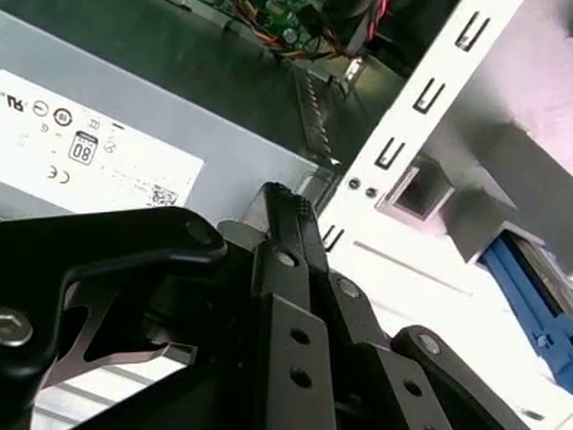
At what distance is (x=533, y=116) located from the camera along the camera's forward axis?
1.210 ft

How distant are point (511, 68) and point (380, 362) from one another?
0.996 feet

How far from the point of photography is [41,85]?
0.195 metres

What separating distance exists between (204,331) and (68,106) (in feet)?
0.406

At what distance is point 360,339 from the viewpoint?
0.108 m

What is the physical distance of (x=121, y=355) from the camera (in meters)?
0.104

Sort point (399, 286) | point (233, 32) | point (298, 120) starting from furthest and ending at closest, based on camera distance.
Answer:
point (399, 286) > point (233, 32) > point (298, 120)

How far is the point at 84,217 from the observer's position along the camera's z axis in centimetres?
10.1

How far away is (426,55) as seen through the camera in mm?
181

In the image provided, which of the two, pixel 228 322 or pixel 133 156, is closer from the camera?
pixel 228 322

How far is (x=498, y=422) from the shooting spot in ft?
0.333

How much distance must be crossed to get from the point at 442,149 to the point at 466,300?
0.430 ft

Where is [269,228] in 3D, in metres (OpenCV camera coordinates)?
(-0.004, 0.003, 0.137)

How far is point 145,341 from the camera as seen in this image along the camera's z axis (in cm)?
10.5

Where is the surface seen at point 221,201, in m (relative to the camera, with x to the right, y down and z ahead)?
(-0.025, -0.005, 0.218)

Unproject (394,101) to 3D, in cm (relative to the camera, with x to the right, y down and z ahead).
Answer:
(3.4, -3.6, 18.8)

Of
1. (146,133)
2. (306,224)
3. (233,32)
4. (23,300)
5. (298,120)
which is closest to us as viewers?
(23,300)

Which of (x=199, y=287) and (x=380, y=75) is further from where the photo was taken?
(x=380, y=75)

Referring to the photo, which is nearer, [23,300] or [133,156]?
[23,300]

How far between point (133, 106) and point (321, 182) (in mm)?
73

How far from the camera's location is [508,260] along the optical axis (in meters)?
0.351

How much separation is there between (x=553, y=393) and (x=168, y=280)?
0.482 metres

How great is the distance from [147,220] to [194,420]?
4.5cm
